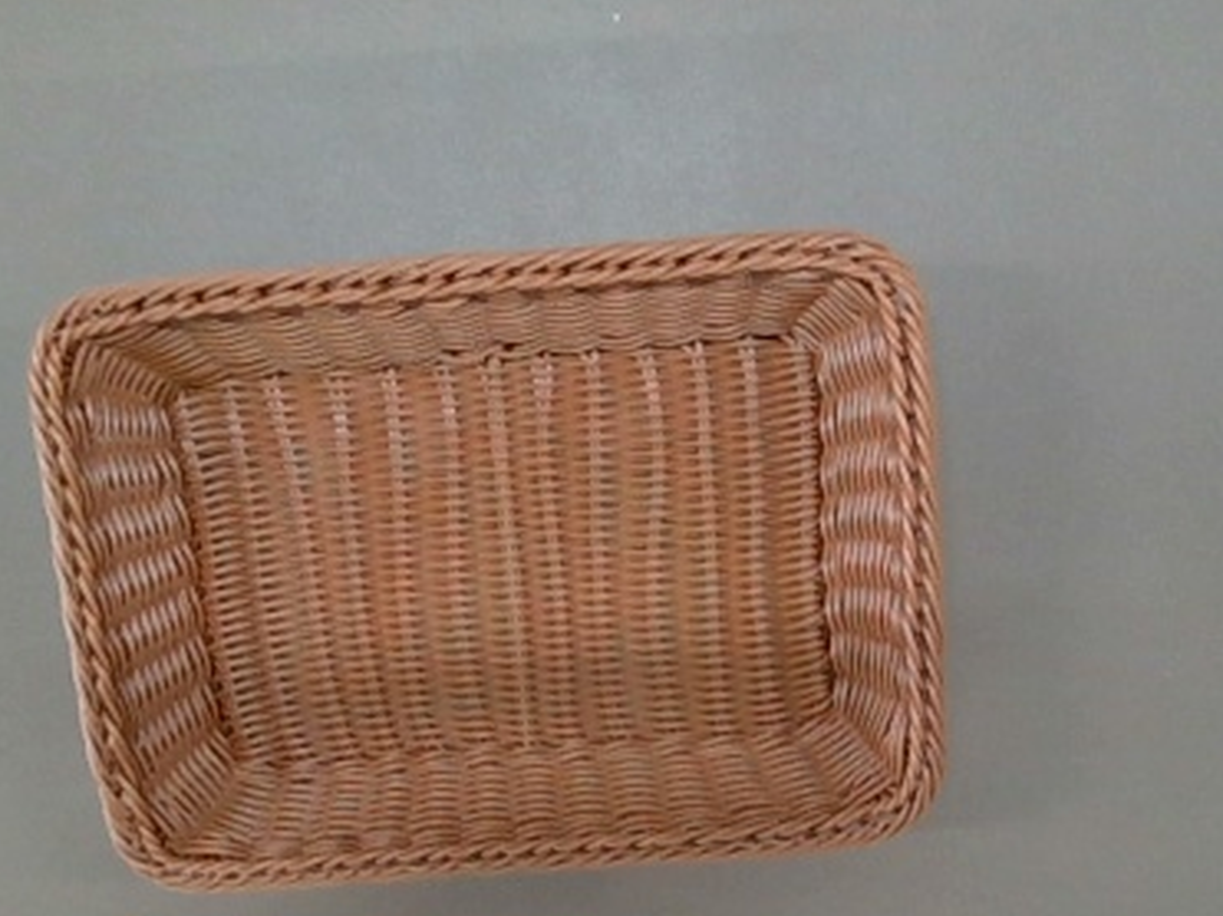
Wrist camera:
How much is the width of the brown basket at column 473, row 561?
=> Around 24 cm, I'd say.
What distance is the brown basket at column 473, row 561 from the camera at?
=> Somewhere near 55 cm.
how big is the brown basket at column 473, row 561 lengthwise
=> It's about 33 cm long.
